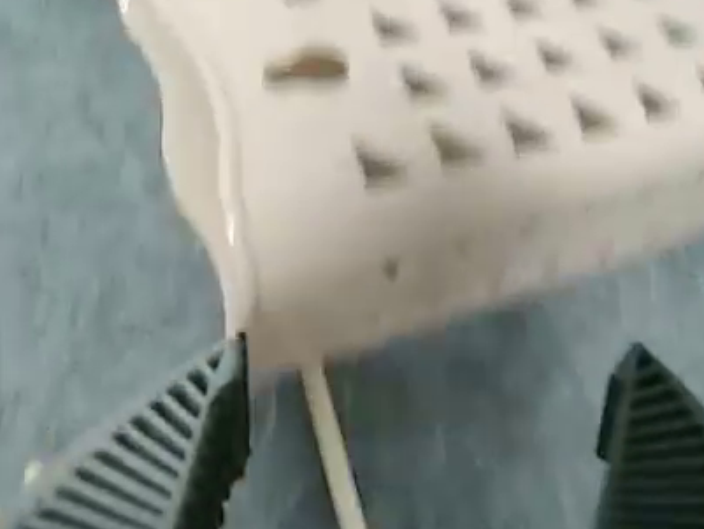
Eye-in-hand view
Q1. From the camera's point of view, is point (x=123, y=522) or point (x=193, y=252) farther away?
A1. Point (x=193, y=252)

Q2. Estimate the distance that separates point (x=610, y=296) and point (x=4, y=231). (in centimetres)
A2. 16.0 cm

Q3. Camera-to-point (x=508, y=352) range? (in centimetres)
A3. 19.8 cm

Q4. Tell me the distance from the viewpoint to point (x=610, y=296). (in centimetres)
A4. 20.5 cm

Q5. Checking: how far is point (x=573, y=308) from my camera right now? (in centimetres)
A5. 20.4 cm

